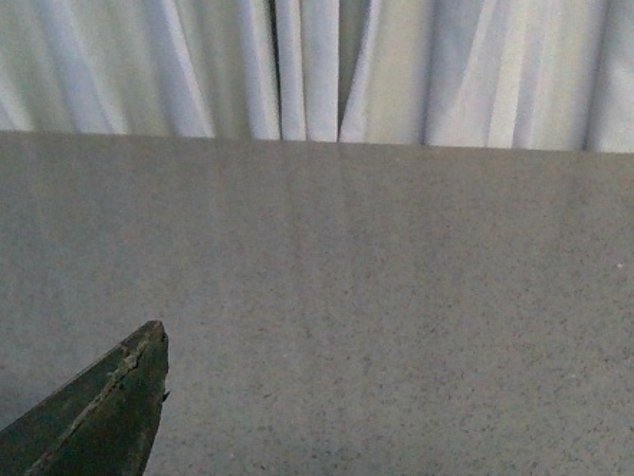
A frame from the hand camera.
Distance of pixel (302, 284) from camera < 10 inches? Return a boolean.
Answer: False
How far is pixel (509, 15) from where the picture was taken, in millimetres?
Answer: Approx. 544 millimetres.
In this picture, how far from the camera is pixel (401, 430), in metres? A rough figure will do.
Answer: Approx. 0.36 metres.
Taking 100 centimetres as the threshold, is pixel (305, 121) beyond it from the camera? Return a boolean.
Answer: False
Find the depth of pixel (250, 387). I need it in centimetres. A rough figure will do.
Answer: Approx. 40 centimetres.
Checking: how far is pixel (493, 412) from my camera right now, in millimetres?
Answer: Approx. 362 millimetres.
